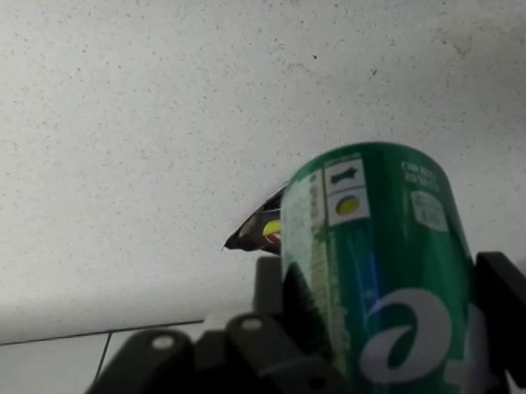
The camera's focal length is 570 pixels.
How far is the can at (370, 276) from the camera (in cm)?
14.8
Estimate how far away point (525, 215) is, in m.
0.621
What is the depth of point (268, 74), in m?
0.521
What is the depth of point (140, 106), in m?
0.548
